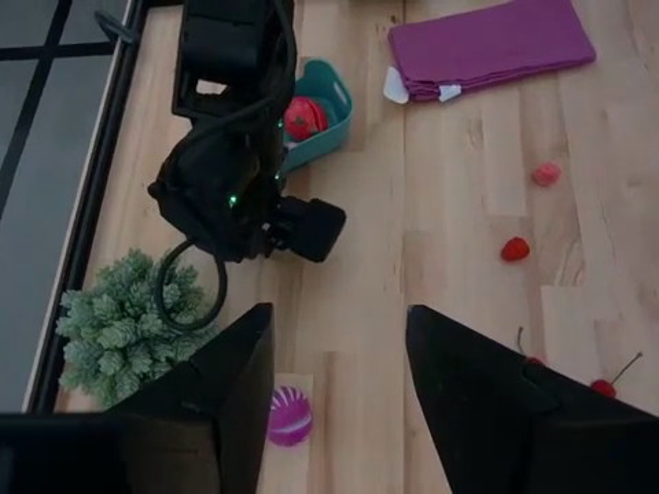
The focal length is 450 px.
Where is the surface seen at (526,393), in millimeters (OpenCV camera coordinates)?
(28, 21, 65)

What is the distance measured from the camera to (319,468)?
0.430 meters

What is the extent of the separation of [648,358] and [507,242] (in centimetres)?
16.8

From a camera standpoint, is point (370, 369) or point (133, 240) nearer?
point (370, 369)

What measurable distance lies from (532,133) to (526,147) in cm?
2.0

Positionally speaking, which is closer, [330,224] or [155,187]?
[155,187]

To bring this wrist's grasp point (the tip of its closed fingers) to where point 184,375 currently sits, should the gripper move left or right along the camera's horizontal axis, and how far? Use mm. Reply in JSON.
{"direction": "left", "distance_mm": 25}

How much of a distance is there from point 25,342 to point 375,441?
1401 millimetres

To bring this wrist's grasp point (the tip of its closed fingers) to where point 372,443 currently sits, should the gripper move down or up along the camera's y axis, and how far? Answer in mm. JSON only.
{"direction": "down", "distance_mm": 172}

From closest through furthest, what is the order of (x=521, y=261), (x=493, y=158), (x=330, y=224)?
(x=330, y=224), (x=521, y=261), (x=493, y=158)

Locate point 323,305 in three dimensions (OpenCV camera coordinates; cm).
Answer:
(-0.8, 6.4, 48.6)

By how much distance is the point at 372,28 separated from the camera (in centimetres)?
61.2

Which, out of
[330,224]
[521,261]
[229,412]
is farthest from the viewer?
[521,261]

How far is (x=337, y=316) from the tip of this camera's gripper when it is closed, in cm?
37.5

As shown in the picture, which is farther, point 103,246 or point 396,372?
point 103,246

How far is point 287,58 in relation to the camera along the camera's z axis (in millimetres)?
297

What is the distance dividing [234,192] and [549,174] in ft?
1.187

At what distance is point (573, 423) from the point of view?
55 millimetres

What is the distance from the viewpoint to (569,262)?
0.480 meters

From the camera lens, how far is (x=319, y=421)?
0.445m

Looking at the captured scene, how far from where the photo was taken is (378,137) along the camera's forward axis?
551 mm

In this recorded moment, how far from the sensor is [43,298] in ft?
4.649

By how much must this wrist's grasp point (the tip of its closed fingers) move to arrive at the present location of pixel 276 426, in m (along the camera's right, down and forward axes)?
(-0.052, 0.146, 0.298)

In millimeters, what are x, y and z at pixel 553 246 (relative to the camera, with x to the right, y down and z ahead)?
(238, -1, 488)

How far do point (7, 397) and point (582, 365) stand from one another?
1.571 m

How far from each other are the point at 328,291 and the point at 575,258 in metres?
0.262

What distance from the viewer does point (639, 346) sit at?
17.60 inches
